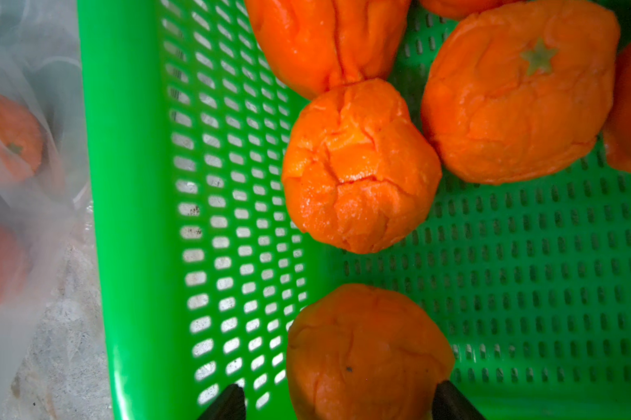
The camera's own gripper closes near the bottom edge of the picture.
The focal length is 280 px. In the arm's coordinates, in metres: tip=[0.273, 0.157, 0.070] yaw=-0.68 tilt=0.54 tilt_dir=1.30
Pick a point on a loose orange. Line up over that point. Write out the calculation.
Loose orange: at (361, 371)
Going straight down, the gripper lands at: (334, 397)
Error right in the image ≈ 0.010 m
Error up in the image ≈ 0.010 m
Image right, in the arm's axes = (cos(yaw), sin(yaw)) = (cos(-0.68), sin(-0.68)) = (0.778, -0.629)
Image up, in the arm's axes = (-sin(yaw), cos(yaw)) = (0.629, 0.778)
Move = error right × image right + error up × image up = 0.010 × (0.778, -0.629) + 0.010 × (0.629, 0.778) = (0.014, 0.001) m
New position = tip + move = (0.273, 0.157) + (0.014, 0.001) = (0.287, 0.158) m
Length of the move = √(0.014² + 0.001²) = 0.014 m
Lined up to begin with (within 0.02 m)? 0.014 < 0.02, so yes
